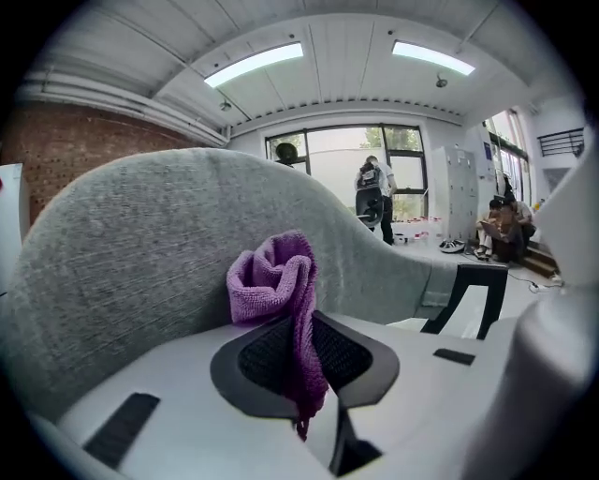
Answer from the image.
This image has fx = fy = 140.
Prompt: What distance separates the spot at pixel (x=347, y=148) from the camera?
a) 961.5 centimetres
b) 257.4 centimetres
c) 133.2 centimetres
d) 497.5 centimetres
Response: b

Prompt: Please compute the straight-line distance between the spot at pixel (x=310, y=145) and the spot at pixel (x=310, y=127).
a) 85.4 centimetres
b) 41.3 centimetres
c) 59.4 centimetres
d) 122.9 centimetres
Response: b

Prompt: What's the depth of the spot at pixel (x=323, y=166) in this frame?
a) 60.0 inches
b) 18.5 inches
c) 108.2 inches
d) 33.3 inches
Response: c

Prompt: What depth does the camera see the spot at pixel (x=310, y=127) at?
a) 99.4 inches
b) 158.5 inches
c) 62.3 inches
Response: a

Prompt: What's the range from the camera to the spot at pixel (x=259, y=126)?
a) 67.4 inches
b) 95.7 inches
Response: b

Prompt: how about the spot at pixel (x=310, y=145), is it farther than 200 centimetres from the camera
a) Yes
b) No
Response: a

